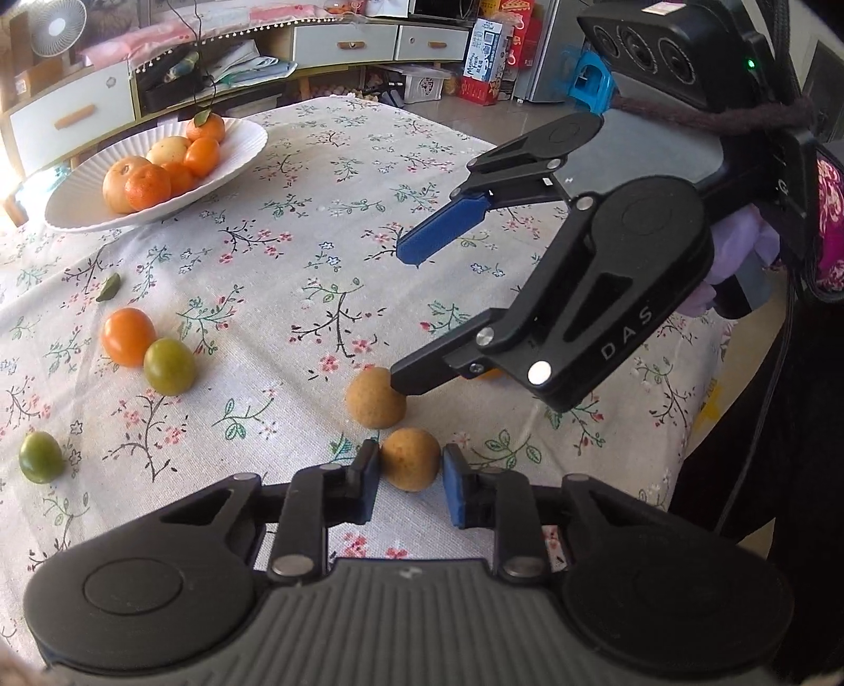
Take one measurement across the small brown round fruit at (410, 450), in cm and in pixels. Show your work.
Physical size ≈ 2.5 cm
Opposite edges: (406, 490), (413, 428)
Apparent size = √((413 - 406)² + (490 - 428)²) = 62 px
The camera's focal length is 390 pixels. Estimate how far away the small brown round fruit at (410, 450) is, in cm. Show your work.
Distance from the camera = focal length × physical size / apparent size = 390 × 2.5 / 62 = 15.7 cm
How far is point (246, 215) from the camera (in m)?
0.269
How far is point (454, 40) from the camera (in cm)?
134.4
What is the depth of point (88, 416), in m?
0.160
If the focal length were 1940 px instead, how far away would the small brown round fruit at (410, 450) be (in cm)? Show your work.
Distance from the camera = focal length × physical size / apparent size = 1940 × 2.5 / 62 = 78.2 cm
